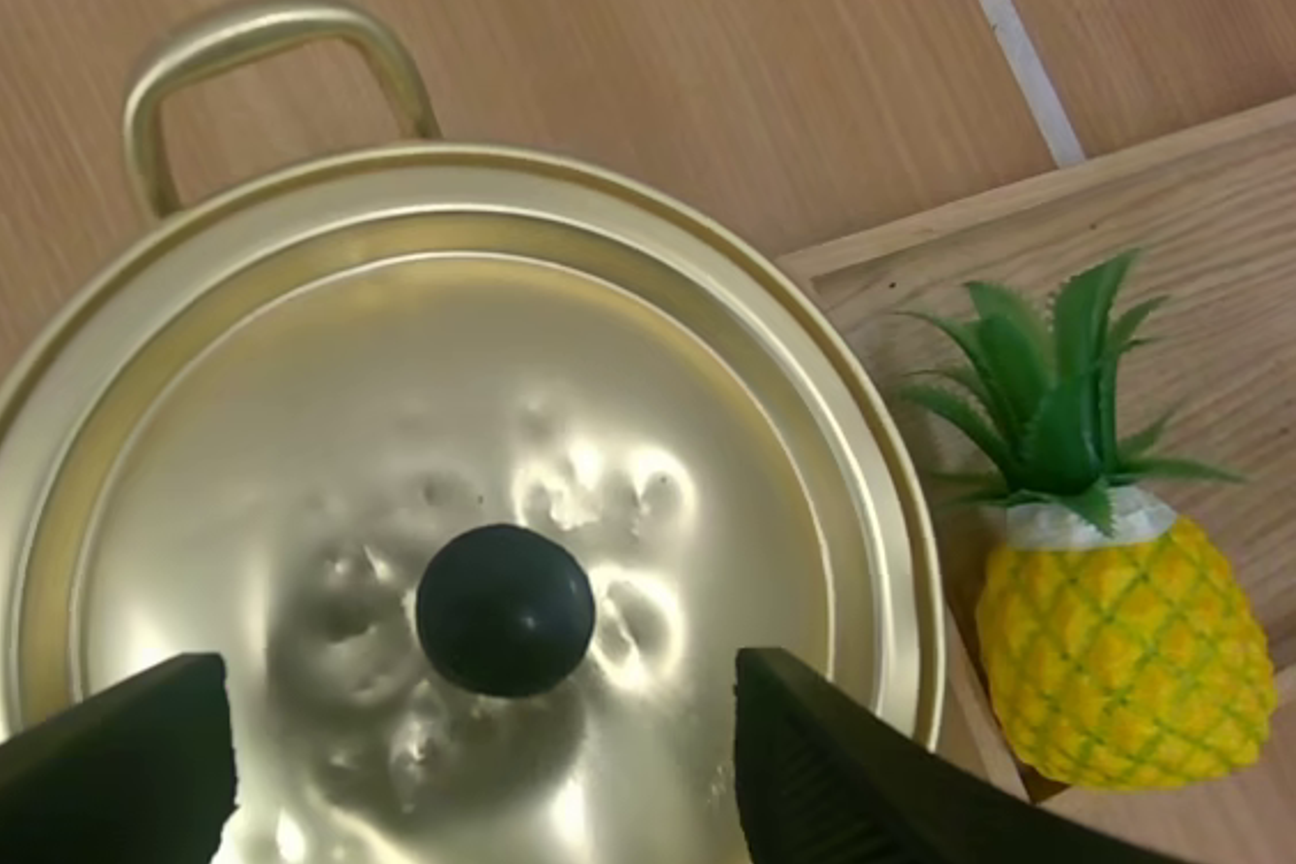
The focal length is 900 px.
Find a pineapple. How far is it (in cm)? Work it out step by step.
Pixel: (1124, 658)
Endpoints: (1032, 309), (1168, 787)
Size in the image = √((1168 - 1032)² + (787 - 309)²) = 497 px
Real size ≈ 11.1 cm
Distance from the camera = focal length · real size / size in the image = 900 · 11.1 / 497 = 20.1 cm
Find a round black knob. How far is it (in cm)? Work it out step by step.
Pixel: (506, 607)
Endpoints: (424, 572), (584, 653)
Size in the image = √((584 - 424)² + (653 - 572)²) = 179 px
Real size ≈ 2.7 cm
Distance from the camera = focal length · real size / size in the image = 900 · 2.7 / 179 = 13.6 cm
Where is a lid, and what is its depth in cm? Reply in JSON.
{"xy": [373, 355], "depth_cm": 16.0}
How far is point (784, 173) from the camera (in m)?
0.27
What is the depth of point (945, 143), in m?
0.28
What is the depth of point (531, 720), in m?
0.15
